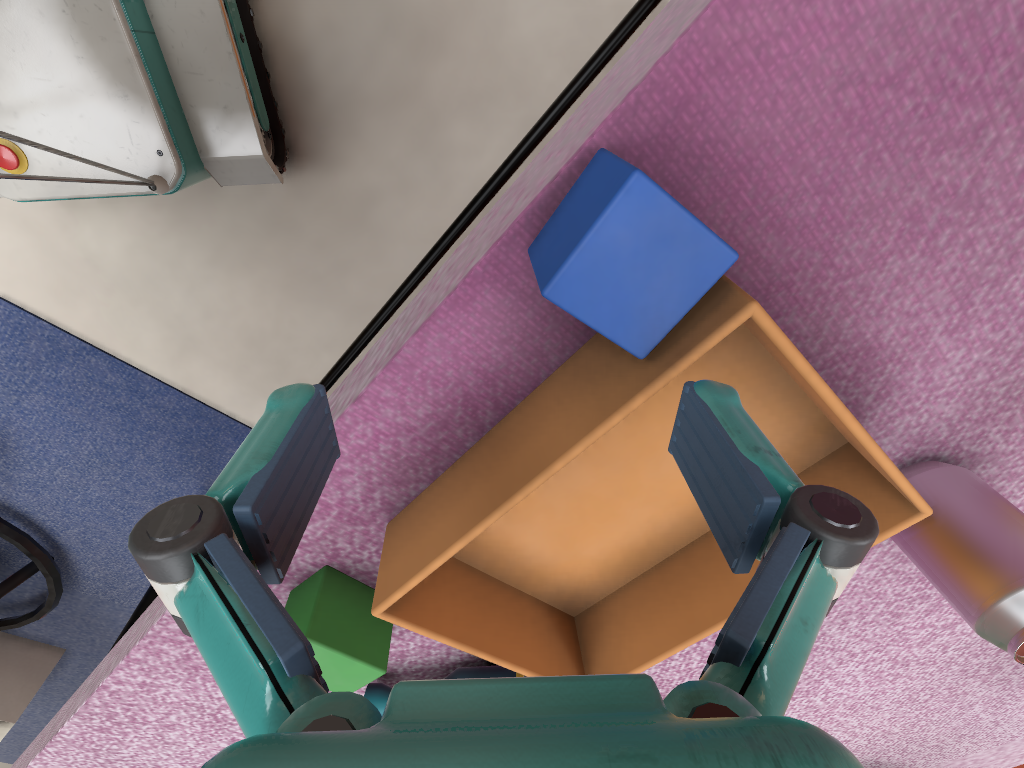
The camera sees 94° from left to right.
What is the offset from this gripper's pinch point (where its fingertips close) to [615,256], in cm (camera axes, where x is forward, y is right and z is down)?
(2.4, 3.6, -5.2)

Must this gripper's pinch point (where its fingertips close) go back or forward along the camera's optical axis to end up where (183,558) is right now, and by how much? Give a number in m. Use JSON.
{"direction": "back", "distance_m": 0.054}

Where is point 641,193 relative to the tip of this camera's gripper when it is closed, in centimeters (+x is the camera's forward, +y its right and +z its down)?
(1.3, 4.2, -6.9)

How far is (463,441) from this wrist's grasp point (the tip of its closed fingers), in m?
0.132

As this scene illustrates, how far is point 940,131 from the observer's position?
193 millimetres

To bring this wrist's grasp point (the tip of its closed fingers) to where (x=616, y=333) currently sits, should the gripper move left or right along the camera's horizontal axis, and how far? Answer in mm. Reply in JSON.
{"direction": "right", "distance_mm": 40}

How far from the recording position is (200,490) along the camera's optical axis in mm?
1339

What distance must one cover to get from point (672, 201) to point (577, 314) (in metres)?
0.047

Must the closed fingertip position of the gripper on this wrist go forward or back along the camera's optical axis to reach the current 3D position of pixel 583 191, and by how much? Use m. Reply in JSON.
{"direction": "forward", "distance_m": 0.042}

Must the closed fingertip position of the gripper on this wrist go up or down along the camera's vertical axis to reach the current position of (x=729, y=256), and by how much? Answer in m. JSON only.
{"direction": "up", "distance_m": 0.053}

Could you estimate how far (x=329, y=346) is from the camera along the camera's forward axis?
113.3cm

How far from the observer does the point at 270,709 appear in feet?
0.222

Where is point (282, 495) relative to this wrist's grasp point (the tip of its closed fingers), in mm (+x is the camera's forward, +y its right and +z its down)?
(-33, -48, 15)

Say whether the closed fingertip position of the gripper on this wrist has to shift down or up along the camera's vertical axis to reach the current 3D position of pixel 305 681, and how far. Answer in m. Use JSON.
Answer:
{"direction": "down", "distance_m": 0.035}

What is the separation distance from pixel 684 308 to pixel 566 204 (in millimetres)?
61

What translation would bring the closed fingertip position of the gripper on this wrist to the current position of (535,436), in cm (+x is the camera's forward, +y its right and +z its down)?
(8.4, 1.2, 1.5)

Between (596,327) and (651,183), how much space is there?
0.051 m

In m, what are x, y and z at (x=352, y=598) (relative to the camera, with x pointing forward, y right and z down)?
(0.310, -0.103, 0.139)

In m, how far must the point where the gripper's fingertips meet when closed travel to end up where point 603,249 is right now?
0.066

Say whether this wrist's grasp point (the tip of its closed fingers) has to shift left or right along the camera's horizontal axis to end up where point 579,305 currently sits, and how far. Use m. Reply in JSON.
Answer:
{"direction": "right", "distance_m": 0.025}
